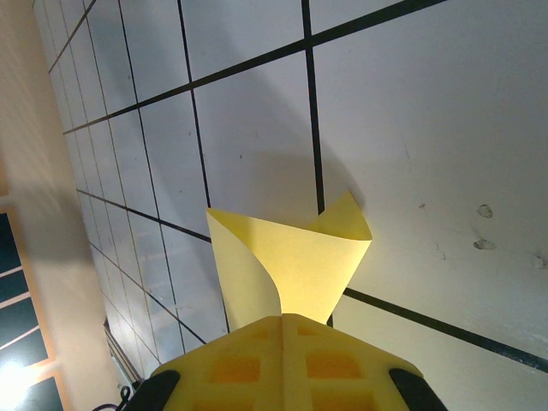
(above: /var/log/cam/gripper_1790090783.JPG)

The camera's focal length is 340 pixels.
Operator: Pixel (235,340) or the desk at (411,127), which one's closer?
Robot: Pixel (235,340) is the nearer one.
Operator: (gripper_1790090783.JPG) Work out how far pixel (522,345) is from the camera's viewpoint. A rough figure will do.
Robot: The depth is 94 mm.
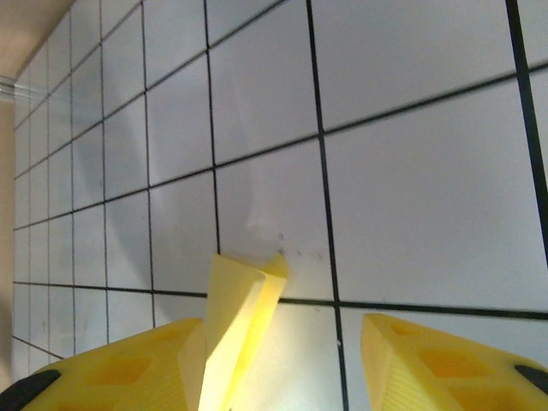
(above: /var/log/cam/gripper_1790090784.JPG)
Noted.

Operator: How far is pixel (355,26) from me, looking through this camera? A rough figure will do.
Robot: About 192 mm from the camera.
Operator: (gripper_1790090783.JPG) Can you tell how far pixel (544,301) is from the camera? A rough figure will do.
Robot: About 87 mm.
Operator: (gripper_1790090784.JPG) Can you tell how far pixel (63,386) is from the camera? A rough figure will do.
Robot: That's 60 mm.
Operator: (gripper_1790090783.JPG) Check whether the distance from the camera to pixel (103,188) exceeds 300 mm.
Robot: yep
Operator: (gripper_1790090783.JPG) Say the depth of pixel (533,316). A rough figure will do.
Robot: The camera is 90 mm from pixel (533,316).
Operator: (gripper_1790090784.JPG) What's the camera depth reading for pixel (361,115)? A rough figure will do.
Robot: I'd say 188 mm.
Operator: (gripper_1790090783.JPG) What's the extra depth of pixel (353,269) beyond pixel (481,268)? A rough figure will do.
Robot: About 34 mm further away.
